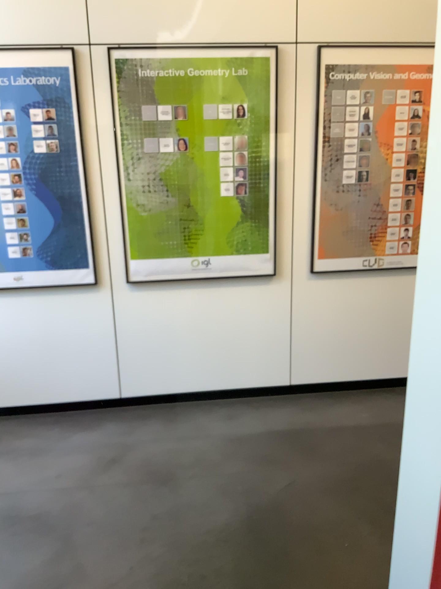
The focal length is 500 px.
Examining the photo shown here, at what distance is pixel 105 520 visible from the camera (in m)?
2.22

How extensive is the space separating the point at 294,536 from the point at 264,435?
0.78m

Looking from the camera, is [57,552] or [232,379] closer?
[57,552]

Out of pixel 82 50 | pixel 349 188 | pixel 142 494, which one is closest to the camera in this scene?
pixel 142 494

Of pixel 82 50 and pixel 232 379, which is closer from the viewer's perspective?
pixel 82 50

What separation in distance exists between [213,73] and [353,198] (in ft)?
3.58

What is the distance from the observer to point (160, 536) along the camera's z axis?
213 centimetres

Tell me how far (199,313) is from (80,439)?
219cm

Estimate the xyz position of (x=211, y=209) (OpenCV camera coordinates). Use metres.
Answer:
(-0.05, -0.46, 2.91)

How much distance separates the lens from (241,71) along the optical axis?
9.02 ft

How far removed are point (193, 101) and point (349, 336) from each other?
5.78 ft

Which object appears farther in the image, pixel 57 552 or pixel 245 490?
pixel 245 490

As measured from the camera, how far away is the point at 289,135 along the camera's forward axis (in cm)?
287

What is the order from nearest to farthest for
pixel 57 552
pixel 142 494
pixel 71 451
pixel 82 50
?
pixel 71 451 < pixel 57 552 < pixel 142 494 < pixel 82 50

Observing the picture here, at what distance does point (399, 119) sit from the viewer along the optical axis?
2900 mm

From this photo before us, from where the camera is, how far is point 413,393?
100 centimetres

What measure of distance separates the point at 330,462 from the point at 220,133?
190cm

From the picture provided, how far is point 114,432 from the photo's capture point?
0.88 meters

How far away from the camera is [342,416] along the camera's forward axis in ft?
10.0

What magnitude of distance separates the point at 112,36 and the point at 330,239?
168 centimetres

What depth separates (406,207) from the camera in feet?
10.1

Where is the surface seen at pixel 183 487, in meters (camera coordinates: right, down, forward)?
(-0.17, 0.97, 2.42)

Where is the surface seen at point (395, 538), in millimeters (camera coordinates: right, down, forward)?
(418, 596, 1182)
